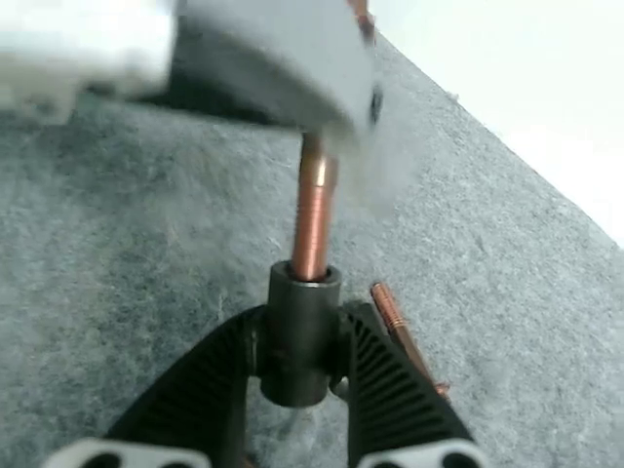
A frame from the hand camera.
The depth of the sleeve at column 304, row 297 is 115 mm.
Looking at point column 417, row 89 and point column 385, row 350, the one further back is point column 417, row 89.
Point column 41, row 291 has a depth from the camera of 184 mm.
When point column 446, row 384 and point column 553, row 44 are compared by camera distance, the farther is point column 553, row 44.
